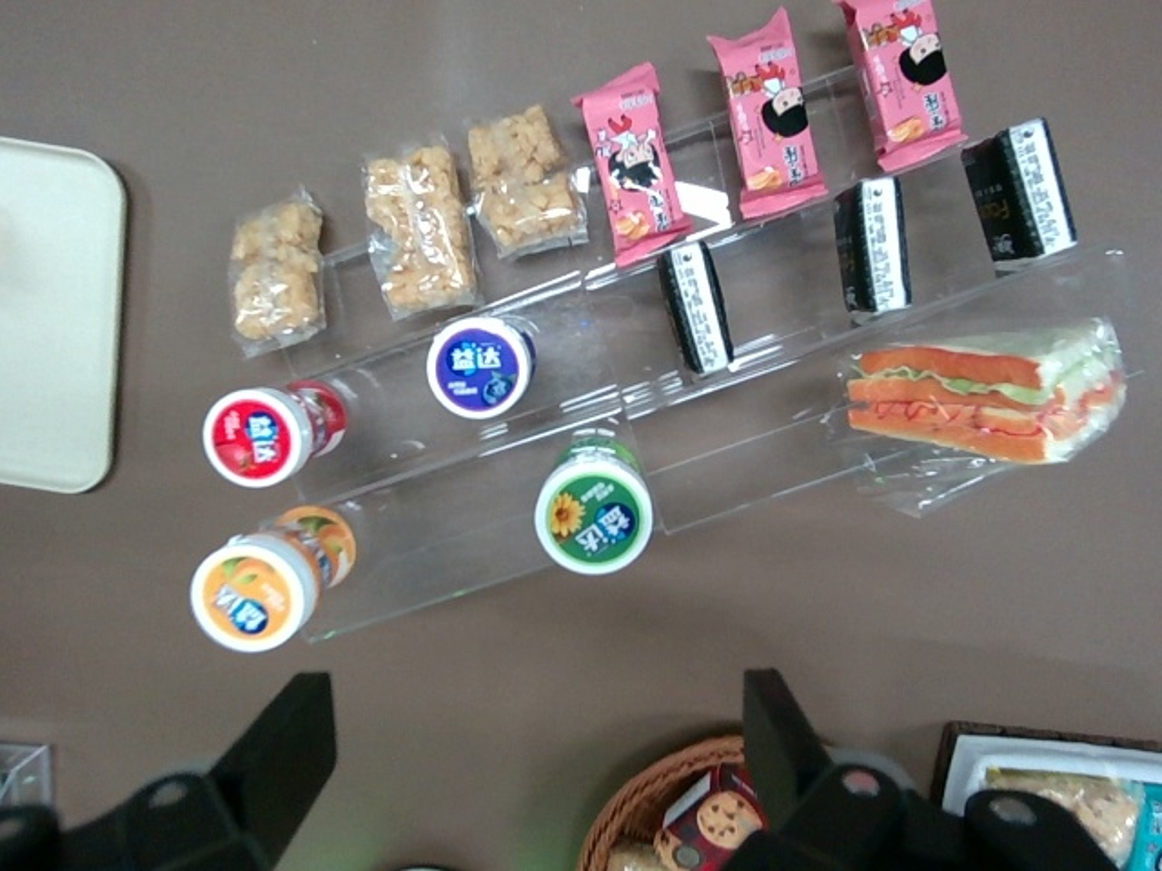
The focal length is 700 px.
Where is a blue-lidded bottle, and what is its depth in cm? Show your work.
Location: (482, 367)
Opposite edges: (427, 369), (532, 369)
Apparent size = 532 - 427 = 105 px
Real size ≈ 5.7 cm
Distance from the camera = focal length * real size / apparent size = 700 * 5.7 / 105 = 38.0 cm
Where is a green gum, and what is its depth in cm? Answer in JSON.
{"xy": [594, 510], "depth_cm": 32.5}
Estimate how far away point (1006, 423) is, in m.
0.308
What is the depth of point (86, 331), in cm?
54.6
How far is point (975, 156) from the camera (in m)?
0.414
